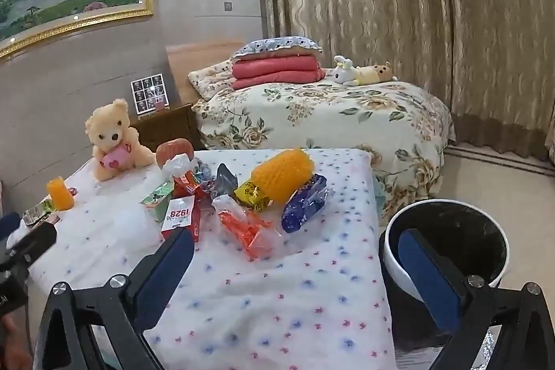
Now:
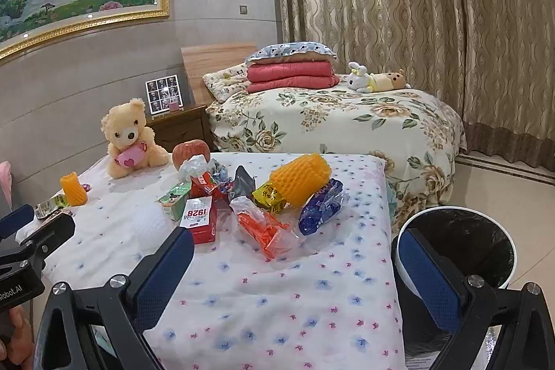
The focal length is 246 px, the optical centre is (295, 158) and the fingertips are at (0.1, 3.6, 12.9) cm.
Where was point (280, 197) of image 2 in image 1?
[263, 195]
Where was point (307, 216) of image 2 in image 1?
[289, 213]
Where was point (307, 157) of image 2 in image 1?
[289, 153]
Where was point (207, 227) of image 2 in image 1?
[190, 227]
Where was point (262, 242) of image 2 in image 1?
[244, 242]
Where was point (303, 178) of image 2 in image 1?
[284, 175]
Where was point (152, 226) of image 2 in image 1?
[137, 228]
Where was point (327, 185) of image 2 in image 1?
[311, 181]
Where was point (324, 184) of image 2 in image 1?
[307, 180]
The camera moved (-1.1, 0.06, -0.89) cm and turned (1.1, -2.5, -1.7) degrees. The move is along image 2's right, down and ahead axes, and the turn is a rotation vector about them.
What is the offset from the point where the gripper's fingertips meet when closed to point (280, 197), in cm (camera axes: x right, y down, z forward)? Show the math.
Match in image 1: (263, 195)
Lens distortion: small
With the camera's turn undone = (263, 195) rotated by (-1.1, 2.5, 1.7) degrees = (273, 199)
Shift in x = 273 − 280 = -7 px, too small to triangulate
Depth ≈ 36.7 cm
Right of the camera = (x − centre x) × depth / focal length = (280 − 295) × 36.7 / 246 = -2.2 cm
Down from the camera = (y − centre y) × depth / focal length = (197 − 158) × 36.7 / 246 = 5.8 cm
From the fingertips = (right, down, depth) − fingertips = (-2.2, 5.8, 36.7) − (0.1, 3.6, 12.9) = (-2.3, 2.2, 23.8) cm
Between the fingers? no
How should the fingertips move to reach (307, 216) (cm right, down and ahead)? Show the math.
Match in image 1: (289, 213)
Lens distortion: small
With the camera's turn undone = (289, 213) rotated by (-1.1, 2.5, 1.7) degrees = (298, 218)
Shift in x = 298 − 307 = -9 px, too small to triangulate
Depth ≈ 31.1 cm
Right of the camera = (x − centre x) × depth / focal length = (307 − 295) × 31.1 / 246 = 1.5 cm
Down from the camera = (y − centre y) × depth / focal length = (216 − 158) × 31.1 / 246 = 7.3 cm
From the fingertips = (right, down, depth) − fingertips = (1.5, 7.3, 31.1) − (0.1, 3.6, 12.9) = (1.4, 3.7, 18.2) cm
Between the fingers? no
